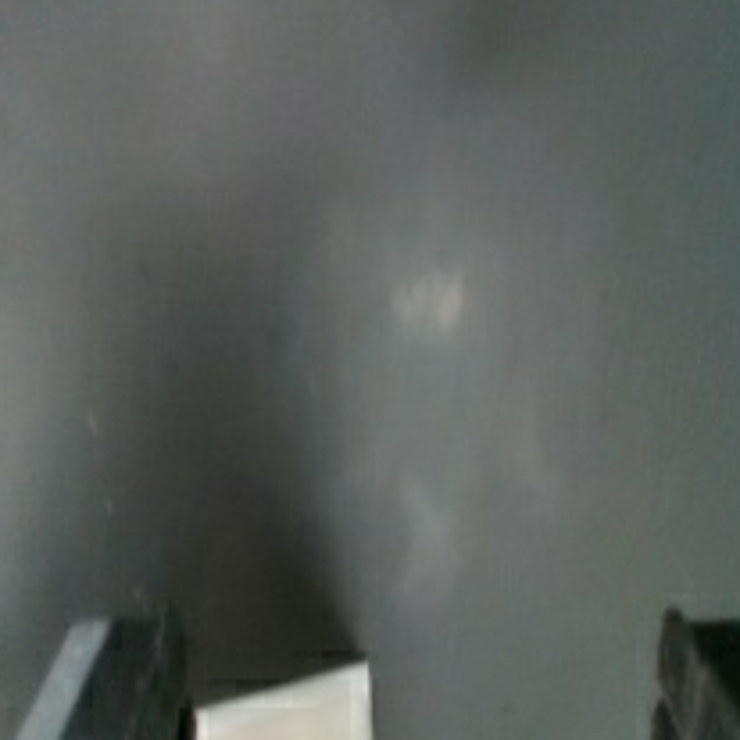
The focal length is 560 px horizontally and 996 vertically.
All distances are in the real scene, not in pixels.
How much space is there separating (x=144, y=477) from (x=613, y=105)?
107 millimetres

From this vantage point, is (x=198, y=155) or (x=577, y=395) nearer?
(x=198, y=155)

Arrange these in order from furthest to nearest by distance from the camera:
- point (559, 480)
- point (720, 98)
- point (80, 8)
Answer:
1. point (559, 480)
2. point (720, 98)
3. point (80, 8)

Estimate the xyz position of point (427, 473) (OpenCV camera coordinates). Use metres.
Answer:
(0.014, 0.014, 0.135)

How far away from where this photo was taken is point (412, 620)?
0.493ft

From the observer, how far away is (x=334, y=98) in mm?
104

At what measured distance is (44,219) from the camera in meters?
0.10

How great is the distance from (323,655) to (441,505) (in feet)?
0.13

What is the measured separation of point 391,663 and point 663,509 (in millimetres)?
77

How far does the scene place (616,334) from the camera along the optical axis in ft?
0.43

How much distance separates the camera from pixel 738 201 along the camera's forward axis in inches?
4.87

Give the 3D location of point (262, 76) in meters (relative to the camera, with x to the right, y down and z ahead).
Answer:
(-0.019, -0.029, 0.101)

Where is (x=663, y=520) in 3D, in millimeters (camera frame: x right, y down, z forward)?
(80, 23, 152)

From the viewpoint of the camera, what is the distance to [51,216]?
104 mm

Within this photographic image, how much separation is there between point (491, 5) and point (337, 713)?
4.34 inches

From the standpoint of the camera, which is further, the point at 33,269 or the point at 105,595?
the point at 105,595

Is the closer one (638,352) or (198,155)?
(198,155)

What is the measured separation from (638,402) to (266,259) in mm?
92

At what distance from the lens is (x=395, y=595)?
146mm

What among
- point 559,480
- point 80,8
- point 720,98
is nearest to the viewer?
point 80,8

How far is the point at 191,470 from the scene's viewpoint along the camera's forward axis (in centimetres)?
12.5

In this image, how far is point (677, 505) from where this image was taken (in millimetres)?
152

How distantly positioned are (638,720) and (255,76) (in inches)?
6.33
